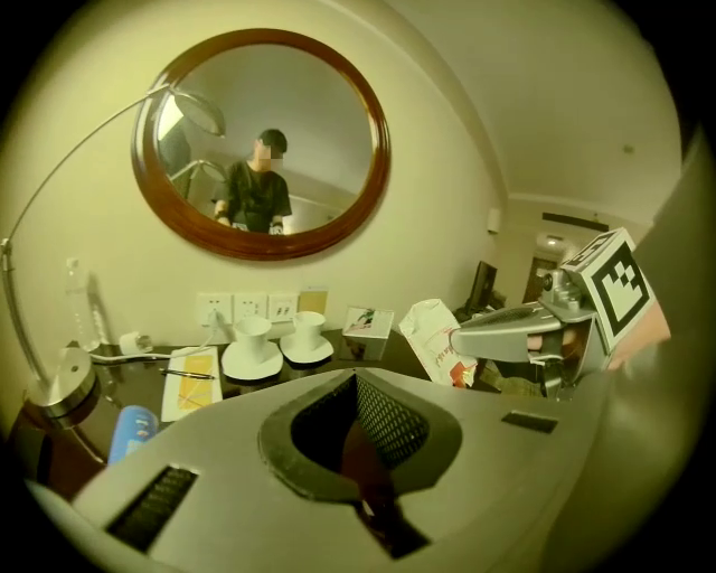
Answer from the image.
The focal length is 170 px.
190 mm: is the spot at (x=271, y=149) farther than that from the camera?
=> Yes
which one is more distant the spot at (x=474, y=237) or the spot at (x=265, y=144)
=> The spot at (x=474, y=237)
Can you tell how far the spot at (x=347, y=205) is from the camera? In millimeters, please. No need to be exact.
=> ~519 mm
